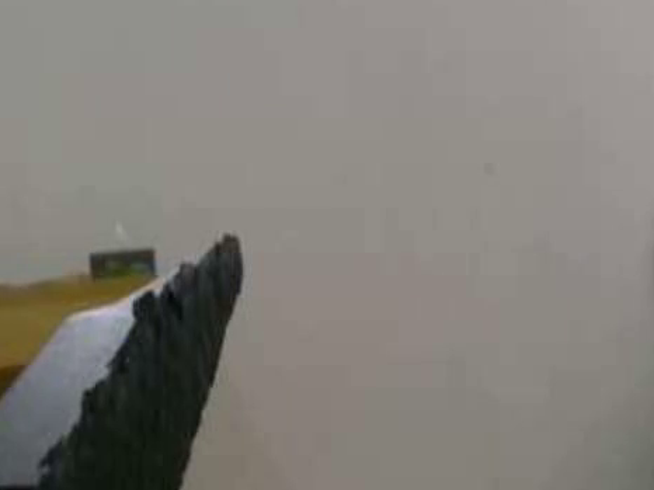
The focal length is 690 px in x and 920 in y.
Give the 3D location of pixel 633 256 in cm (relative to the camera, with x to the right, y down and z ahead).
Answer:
(96.8, 2.5, 202.6)

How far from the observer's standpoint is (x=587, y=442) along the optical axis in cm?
194.1

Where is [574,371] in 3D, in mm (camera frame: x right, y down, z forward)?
(743, 285, 1953)

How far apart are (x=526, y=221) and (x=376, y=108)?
508 mm

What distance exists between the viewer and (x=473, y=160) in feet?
6.322

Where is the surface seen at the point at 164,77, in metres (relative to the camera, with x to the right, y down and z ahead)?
(-0.373, -0.300, 1.757)

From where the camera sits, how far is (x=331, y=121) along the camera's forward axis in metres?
1.842

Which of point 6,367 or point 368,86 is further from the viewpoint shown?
point 368,86

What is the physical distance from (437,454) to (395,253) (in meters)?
0.426

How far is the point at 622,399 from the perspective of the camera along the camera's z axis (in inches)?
77.96

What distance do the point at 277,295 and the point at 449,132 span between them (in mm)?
589

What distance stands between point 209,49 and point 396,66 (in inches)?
19.07

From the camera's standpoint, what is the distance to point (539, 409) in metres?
1.917

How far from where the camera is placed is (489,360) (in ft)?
6.225

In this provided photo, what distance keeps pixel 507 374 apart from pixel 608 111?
711mm

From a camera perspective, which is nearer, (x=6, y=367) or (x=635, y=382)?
(x=6, y=367)

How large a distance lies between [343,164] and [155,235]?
1.566ft

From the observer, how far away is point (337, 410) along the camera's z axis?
1793 mm

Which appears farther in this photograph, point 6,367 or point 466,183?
point 466,183

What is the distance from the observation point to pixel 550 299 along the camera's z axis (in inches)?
77.06

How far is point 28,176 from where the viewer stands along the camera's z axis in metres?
1.683
